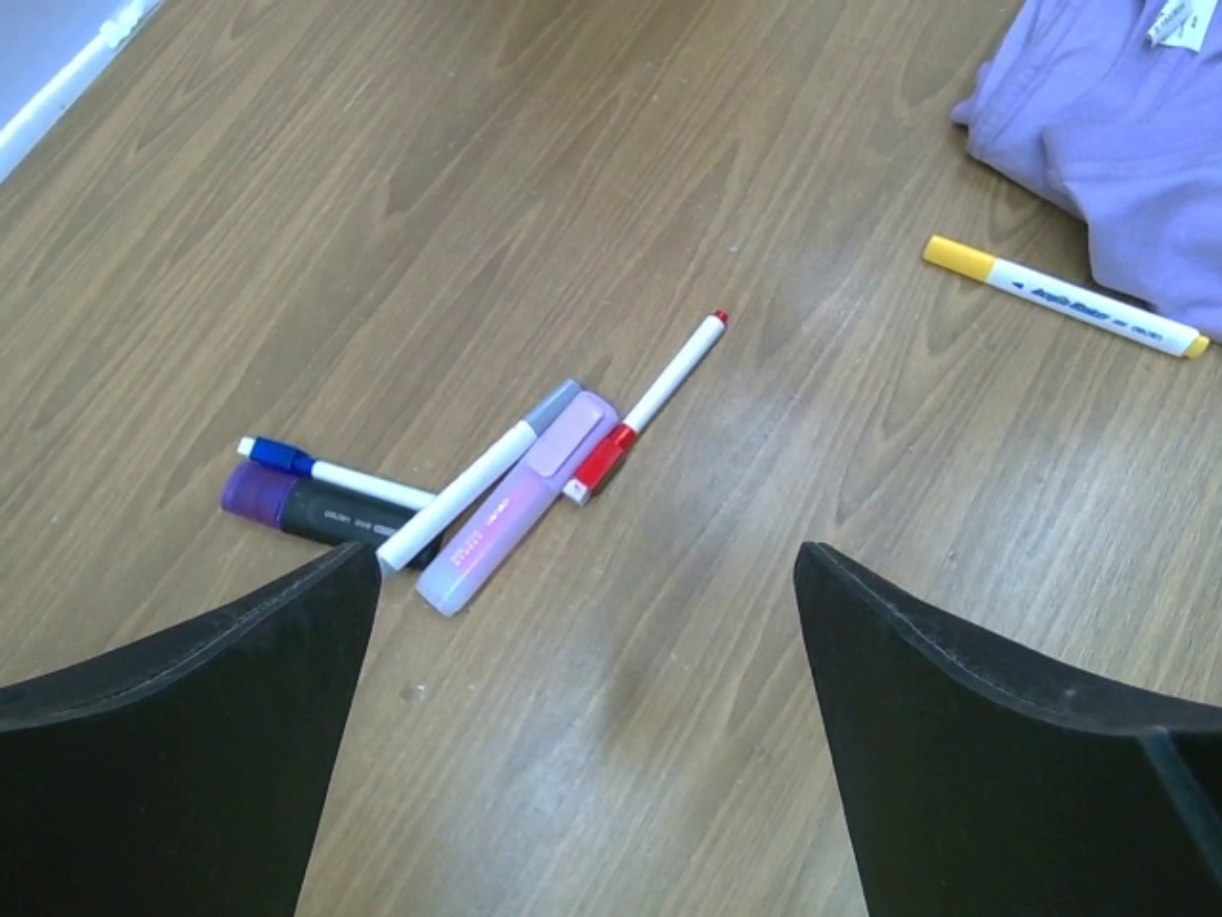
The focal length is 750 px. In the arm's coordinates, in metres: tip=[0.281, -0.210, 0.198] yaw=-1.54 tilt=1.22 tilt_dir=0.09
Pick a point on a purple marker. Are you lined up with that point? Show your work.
Purple marker: pixel (289, 501)
Where the gripper would land if lowered straight down: (664, 651)
Error right in the picture ≈ -0.170 m
Error up in the picture ≈ 0.067 m
Picture right, in the arm's axes = (cos(yaw), sin(yaw)) = (cos(-1.54), sin(-1.54)) = (0.031, -1.000)
Picture up, in the arm's axes = (-sin(yaw), cos(yaw)) = (1.000, 0.031)
Move = error right × picture right + error up × picture up = -0.170 × (0.031, -1.000) + 0.067 × (1.000, 0.031) = (0.062, 0.172) m
Goal = tip + move = (0.281, -0.210) + (0.062, 0.172) = (0.343, -0.038) m
Distance to move = √(0.062² + 0.172²) = 0.183 m
Lined up (within 0.02 m)? 0.183 ≥ 0.02, so no
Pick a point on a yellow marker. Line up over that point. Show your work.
Yellow marker: pixel (1060, 295)
Where the gripper would land if lowered straight down: (664, 651)
Error right in the picture ≈ 0.182 m
Error up in the picture ≈ 0.150 m
Picture right, in the arm's axes = (cos(yaw), sin(yaw)) = (cos(-1.54), sin(-1.54)) = (0.031, -1.000)
Picture up, in the arm's axes = (-sin(yaw), cos(yaw)) = (1.000, 0.031)
Move = error right × picture right + error up × picture up = 0.182 × (0.031, -1.000) + 0.150 × (1.000, 0.031) = (0.156, -0.177) m
Goal = tip + move = (0.281, -0.210) + (0.156, -0.177) = (0.437, -0.387) m
Distance to move = √(0.156² + (-0.177)²) = 0.236 m
Lined up before moving (within 0.02 m)? 0.236 ≥ 0.02, so no
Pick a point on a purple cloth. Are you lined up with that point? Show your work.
Purple cloth: pixel (1127, 115)
Where the gripper would land if lowered straight down: (664, 651)
Error right in the picture ≈ 0.212 m
Error up in the picture ≈ 0.222 m
Picture right, in the arm's axes = (cos(yaw), sin(yaw)) = (cos(-1.54), sin(-1.54)) = (0.031, -1.000)
Picture up, in the arm's axes = (-sin(yaw), cos(yaw)) = (1.000, 0.031)
Move = error right × picture right + error up × picture up = 0.212 × (0.031, -1.000) + 0.222 × (1.000, 0.031) = (0.229, -0.205) m
Goal = tip + move = (0.281, -0.210) + (0.229, -0.205) = (0.510, -0.415) m
Distance to move = √(0.229² + (-0.205)²) = 0.307 m
Lined up (within 0.02 m)? 0.307 ≥ 0.02, so no
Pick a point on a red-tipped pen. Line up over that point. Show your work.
Red-tipped pen: pixel (659, 384)
Where the gripper would land if lowered straight down: (664, 651)
Error right in the picture ≈ 0.002 m
Error up in the picture ≈ 0.118 m
Picture right, in the arm's axes = (cos(yaw), sin(yaw)) = (cos(-1.54), sin(-1.54)) = (0.031, -1.000)
Picture up, in the arm's axes = (-sin(yaw), cos(yaw)) = (1.000, 0.031)
Move = error right × picture right + error up × picture up = 0.002 × (0.031, -1.000) + 0.118 × (1.000, 0.031) = (0.118, 0.002) m
Goal = tip + move = (0.281, -0.210) + (0.118, 0.002) = (0.399, -0.208) m
Distance to move = √(0.118² + 0.002²) = 0.118 m
Lined up before moving (within 0.02 m)? 0.118 ≥ 0.02, so no
